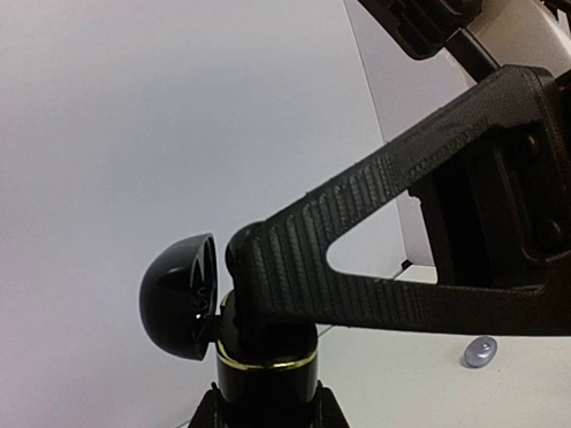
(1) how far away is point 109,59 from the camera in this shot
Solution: Estimated at 54.0 centimeters.
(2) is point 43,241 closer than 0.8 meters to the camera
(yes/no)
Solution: yes
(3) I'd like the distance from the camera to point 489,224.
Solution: I'd estimate 8.6 centimeters.
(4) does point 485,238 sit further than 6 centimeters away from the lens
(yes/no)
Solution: yes
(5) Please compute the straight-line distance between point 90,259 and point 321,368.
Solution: It comes to 44.3 centimeters.
